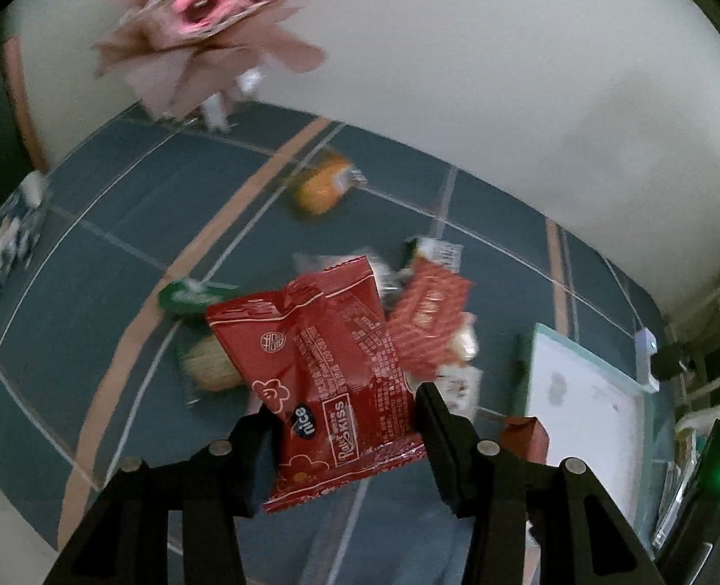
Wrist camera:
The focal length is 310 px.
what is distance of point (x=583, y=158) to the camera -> Roughly 38 cm from the viewpoint.
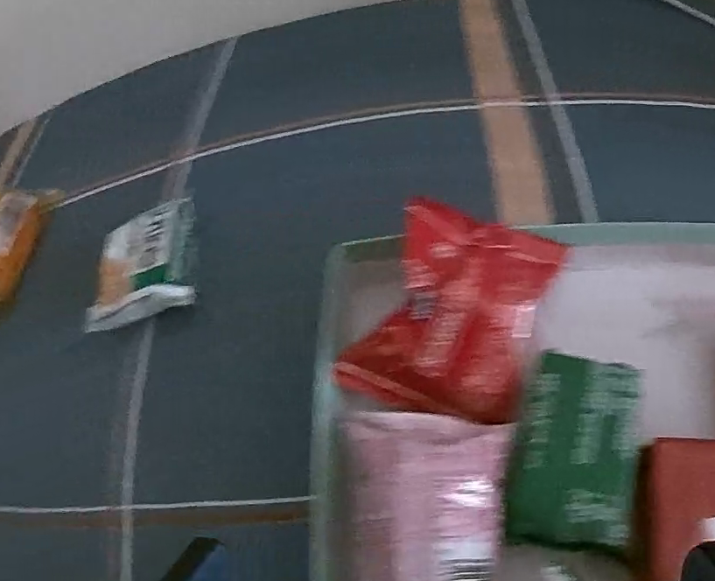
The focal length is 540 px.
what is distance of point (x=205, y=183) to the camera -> Roughly 33 cm from the viewpoint.
